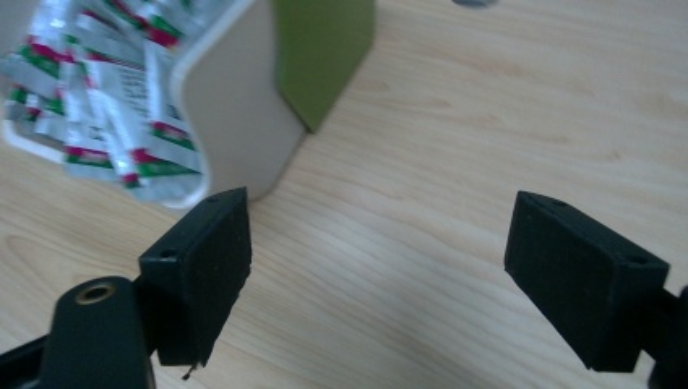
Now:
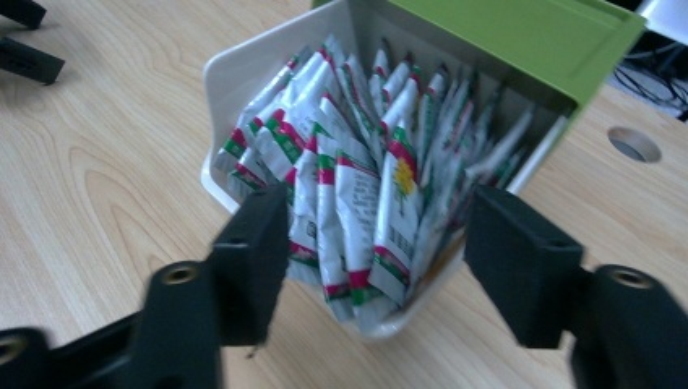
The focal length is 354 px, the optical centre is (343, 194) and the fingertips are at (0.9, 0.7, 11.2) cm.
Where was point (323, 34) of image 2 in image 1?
out of view
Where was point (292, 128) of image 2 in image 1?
[46, 48]
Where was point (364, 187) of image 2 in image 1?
[137, 80]
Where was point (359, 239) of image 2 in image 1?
[135, 123]
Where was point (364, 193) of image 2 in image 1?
[139, 86]
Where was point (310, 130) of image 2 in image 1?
[60, 42]
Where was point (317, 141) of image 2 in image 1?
[72, 51]
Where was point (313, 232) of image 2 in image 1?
[98, 135]
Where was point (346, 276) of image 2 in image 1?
[131, 159]
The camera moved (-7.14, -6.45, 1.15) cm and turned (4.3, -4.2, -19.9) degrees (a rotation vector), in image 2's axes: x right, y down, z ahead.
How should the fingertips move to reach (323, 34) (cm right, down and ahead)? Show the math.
Same point in image 1: out of view, so can't triangulate
Estimated depth ≈ 20.1 cm
Right of the camera = (x - centre x) · depth / focal length = (323 - 343) · 20.1 / 354 = -1.1 cm
Down from the camera = (y - centre y) · depth / focal length = (34 - 194) · 20.1 / 354 = -9.1 cm
Offset = (right, down, depth) - fingertips = (-1.1, -9.1, 20.1) - (0.9, 0.7, 11.2) = (-2.0, -9.8, 8.9) cm
Between the fingers? no
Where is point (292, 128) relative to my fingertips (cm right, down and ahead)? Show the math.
Same point in image 1: (46, 48)
Lens distortion: small
Without the rotation = (46, 48) rotated by (-4.3, 4.2, 19.9) degrees = (153, 5)
Parallax in x = 153 - 292 = -139 px
Pixels from centre = 153 - 343 = -190 px
Depth = (focal length · move right - pixels from centre · move ahead) / parallax = (354 · (-7.14) - (-190) · 1.15) / (-139) = (-2527.56 - (-218.5)) / (-139) = -2309.06 / (-139) = 16.6 cm
Right of the camera = (x - centre x) · depth / focal length = (292 - 343) · 16.6 / 354 = -2.4 cm
Down from the camera = (y - centre y) · depth / focal length = (128 - 194) · 16.6 / 354 = -3.1 cm
Offset = (right, down, depth) - fingertips = (-2.4, -3.1, 16.6) - (0.9, 0.7, 11.2) = (-3.3, -3.8, 5.4) cm
Between the fingers? no
